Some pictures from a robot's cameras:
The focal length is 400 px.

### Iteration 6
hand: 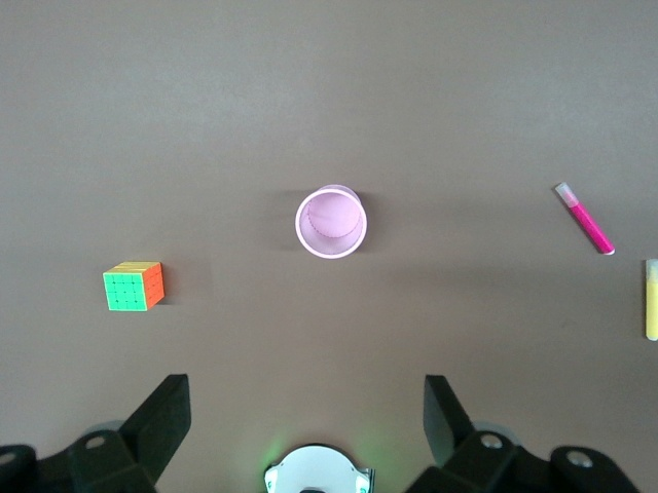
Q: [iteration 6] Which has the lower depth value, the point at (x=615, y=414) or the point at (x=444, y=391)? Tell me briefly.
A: That's the point at (x=444, y=391).

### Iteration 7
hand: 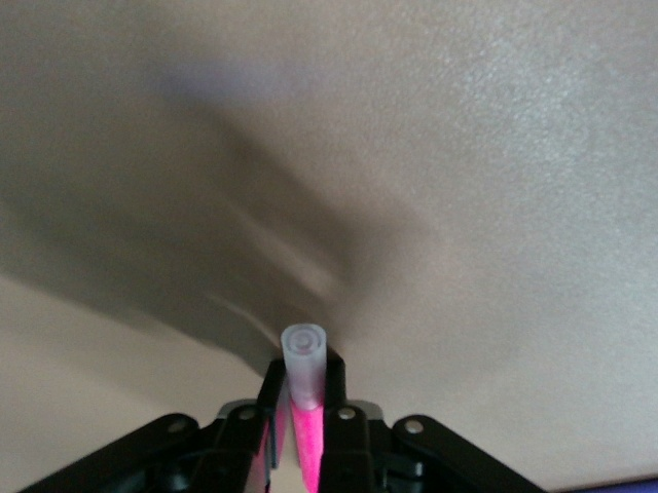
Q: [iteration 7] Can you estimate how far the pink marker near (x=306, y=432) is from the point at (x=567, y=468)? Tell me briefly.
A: Roughly 0.148m.

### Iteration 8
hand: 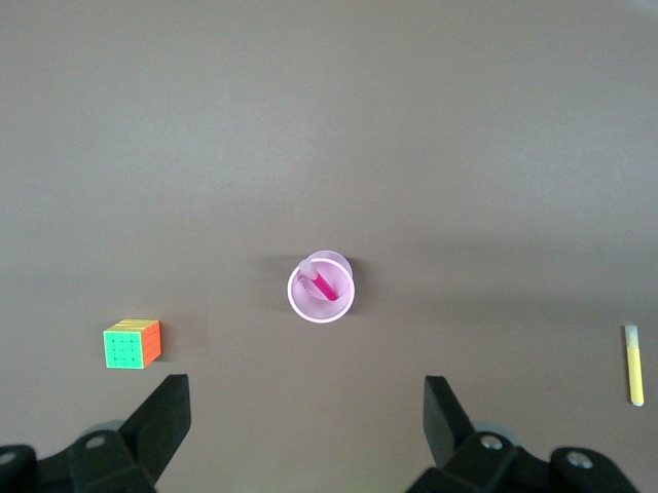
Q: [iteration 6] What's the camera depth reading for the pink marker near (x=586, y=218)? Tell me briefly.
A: Approximately 0.571m.
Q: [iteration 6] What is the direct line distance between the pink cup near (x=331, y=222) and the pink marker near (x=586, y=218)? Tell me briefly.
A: Roughly 0.369m.
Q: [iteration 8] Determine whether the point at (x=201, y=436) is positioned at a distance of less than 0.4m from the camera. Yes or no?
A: no
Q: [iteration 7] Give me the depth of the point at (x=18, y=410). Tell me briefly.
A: Close to 0.178m.
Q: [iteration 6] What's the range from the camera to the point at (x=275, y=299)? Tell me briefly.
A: Close to 0.635m.
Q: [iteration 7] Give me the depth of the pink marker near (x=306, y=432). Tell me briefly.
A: Roughly 0.160m from the viewpoint.
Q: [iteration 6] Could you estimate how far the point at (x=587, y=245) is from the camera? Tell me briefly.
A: 0.587m, roughly.
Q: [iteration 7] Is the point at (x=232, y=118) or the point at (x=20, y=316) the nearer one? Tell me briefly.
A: the point at (x=232, y=118)
